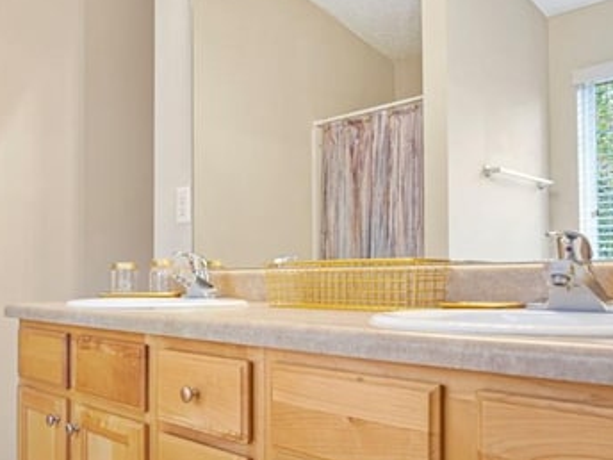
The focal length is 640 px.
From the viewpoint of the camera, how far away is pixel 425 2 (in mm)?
1617

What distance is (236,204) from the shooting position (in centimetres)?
206

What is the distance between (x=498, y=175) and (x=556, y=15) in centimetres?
32

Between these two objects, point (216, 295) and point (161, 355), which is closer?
point (161, 355)

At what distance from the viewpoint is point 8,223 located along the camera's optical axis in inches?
102

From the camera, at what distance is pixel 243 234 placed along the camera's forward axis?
6.64ft

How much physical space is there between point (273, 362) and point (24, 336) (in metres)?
0.98

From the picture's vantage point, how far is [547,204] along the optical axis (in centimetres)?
134

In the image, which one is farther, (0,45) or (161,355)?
(0,45)

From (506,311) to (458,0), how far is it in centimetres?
76

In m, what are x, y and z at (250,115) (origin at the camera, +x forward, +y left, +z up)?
(2.02, 0.18, 0.36)

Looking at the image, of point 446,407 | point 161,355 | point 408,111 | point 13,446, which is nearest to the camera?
point 446,407

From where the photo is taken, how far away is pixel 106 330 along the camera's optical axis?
135 cm

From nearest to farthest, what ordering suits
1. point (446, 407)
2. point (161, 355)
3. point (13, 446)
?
point (446, 407) < point (161, 355) < point (13, 446)

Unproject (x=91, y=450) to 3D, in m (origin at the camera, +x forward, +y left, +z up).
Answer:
(1.36, 0.49, -0.50)

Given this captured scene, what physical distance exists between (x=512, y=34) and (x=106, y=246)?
6.91 feet

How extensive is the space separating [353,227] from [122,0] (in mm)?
2040

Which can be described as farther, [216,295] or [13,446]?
[13,446]

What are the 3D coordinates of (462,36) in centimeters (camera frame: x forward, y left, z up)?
(154, -34, 43)

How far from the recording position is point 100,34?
9.86 ft

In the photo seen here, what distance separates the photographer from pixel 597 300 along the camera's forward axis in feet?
3.66

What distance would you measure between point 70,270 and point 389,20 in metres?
1.85

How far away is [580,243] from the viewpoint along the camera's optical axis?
1.16m
